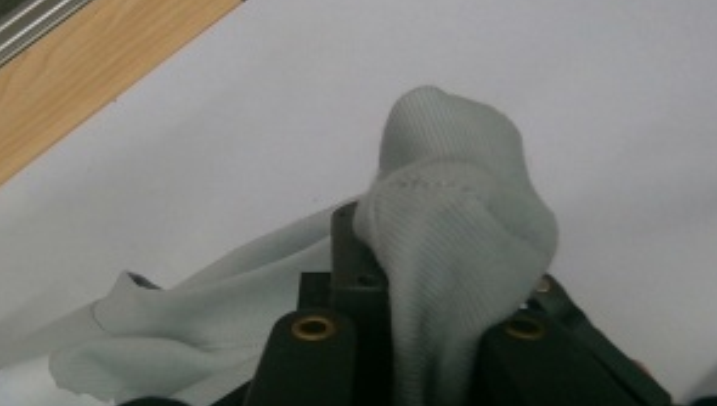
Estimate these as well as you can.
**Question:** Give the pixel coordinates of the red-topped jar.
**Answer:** Not found

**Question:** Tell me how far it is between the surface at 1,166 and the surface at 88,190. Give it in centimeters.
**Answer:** 8.6 cm

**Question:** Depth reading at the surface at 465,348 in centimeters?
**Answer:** 7.8 cm

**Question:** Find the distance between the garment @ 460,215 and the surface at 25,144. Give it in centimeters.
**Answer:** 40.1 cm

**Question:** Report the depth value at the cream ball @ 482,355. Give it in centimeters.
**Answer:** Cream ball not visible

